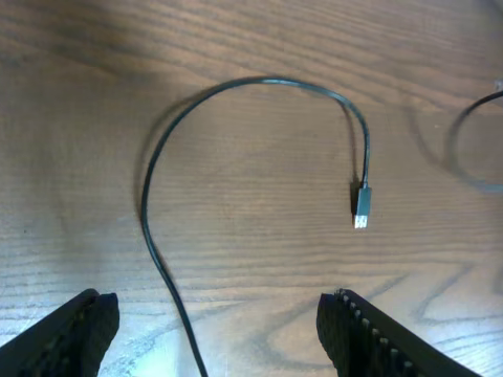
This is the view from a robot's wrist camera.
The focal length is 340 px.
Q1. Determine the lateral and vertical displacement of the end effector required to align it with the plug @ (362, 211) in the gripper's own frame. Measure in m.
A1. Right by 0.137 metres, then down by 0.090 metres.

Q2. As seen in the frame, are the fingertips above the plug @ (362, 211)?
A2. No.

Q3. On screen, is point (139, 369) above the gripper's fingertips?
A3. No.

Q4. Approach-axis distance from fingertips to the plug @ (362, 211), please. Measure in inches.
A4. Approximately 8.4 inches.

